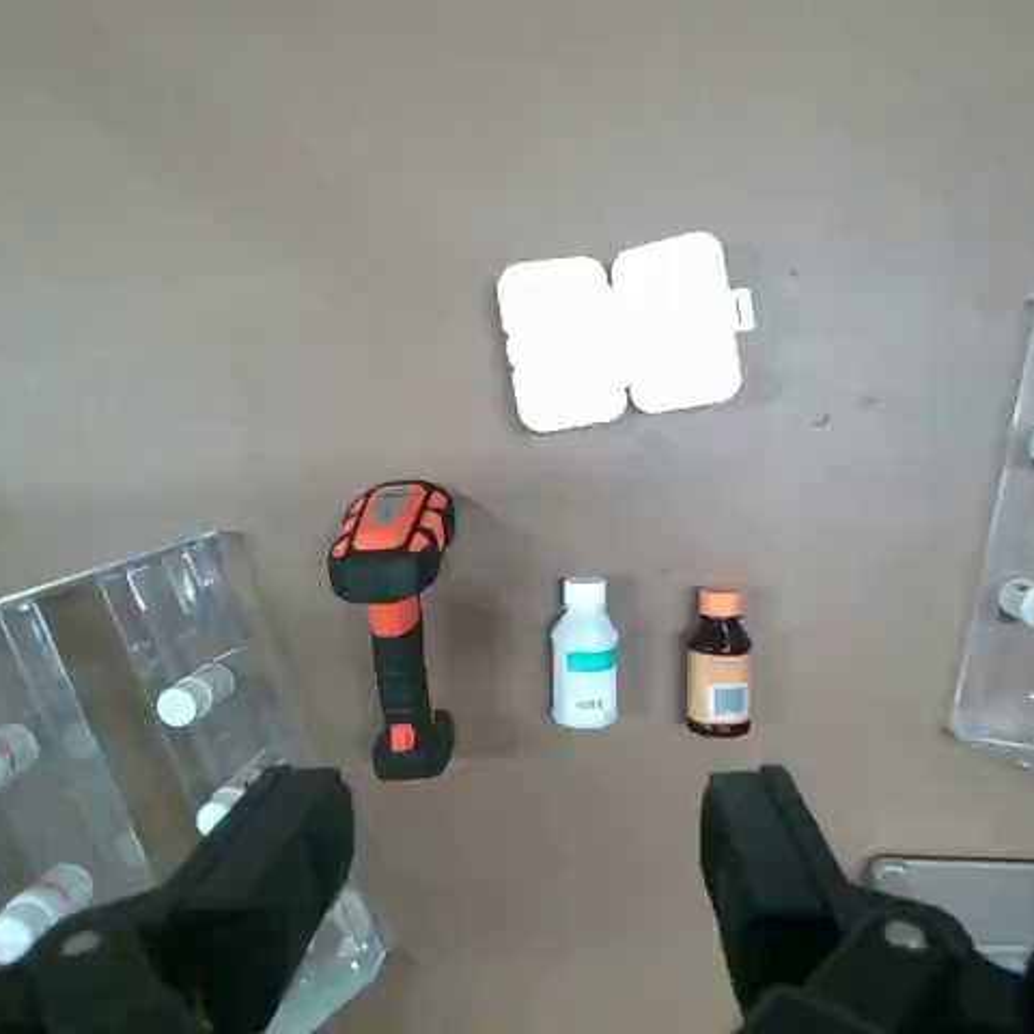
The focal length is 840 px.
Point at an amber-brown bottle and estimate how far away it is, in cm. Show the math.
Position in the image: (720, 666)
Opposite edges: (719, 589), (719, 735)
Size in pixels = 735 - 589 = 146 px
True size ≈ 9.9 cm
Depth = focal length · true size / size in pixels = 840 · 9.9 / 146 = 57.0 cm
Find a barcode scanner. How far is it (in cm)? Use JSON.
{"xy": [393, 625], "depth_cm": 50.5}
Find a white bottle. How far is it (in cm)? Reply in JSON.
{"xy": [580, 653], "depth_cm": 55.8}
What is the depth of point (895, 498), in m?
0.578
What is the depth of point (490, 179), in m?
0.557
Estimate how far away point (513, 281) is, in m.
0.536
